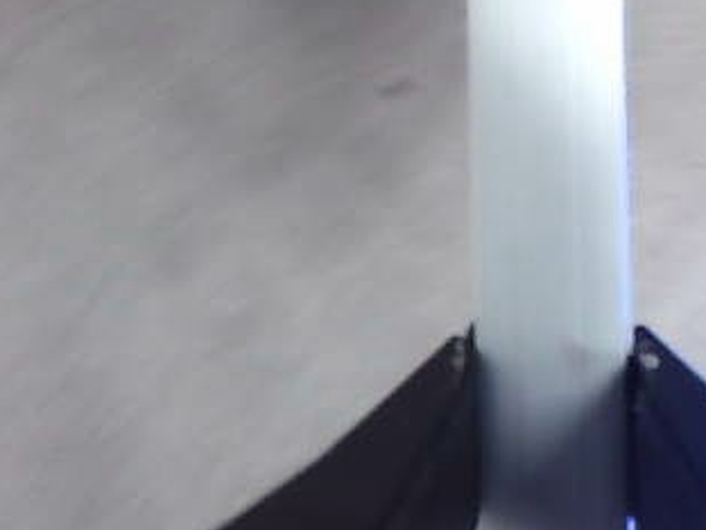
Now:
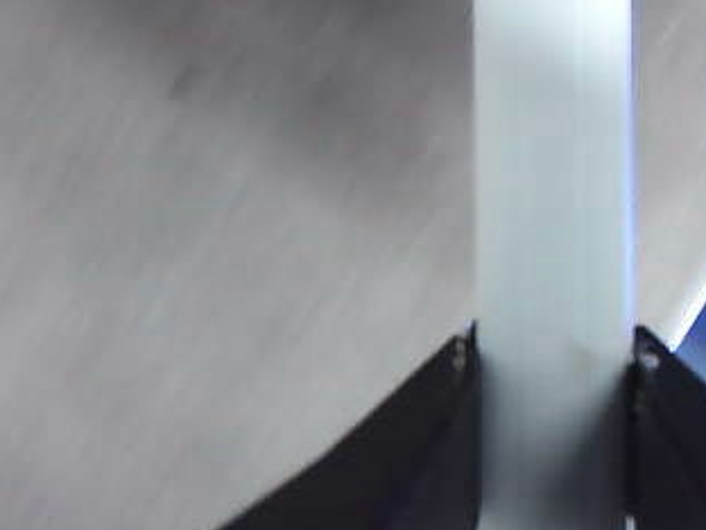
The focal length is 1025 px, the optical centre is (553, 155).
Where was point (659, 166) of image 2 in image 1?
out of view
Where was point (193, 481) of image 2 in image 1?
hidden
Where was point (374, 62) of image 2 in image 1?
hidden
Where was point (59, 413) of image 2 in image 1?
[189, 383]
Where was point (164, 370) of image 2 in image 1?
[305, 358]
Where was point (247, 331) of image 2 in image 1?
[397, 334]
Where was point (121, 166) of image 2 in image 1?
[308, 155]
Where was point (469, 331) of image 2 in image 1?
on the gripper
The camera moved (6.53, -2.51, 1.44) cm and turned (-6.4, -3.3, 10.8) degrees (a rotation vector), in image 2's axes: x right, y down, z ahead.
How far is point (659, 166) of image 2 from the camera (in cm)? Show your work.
Match in image 1: out of view, so can't triangulate
Depth ≈ 26.8 cm
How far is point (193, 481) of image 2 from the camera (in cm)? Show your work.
Match in image 1: hidden, so can't triangulate
Depth ≈ 29.4 cm
